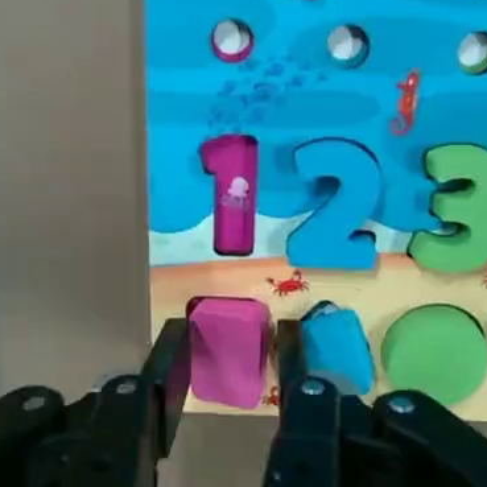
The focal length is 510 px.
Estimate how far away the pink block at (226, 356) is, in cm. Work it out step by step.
Real span ≈ 3.4 cm
Opposite edges: (223, 402), (231, 298)
Span in pixels = √((231 - 223)² + (402 - 298)²) = 104 px
Depth = focal length · real span / span in pixels = 510 · 3.4 / 104 = 16.7 cm
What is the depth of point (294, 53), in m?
0.148
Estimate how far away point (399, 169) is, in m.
0.156
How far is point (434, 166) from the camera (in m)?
0.152
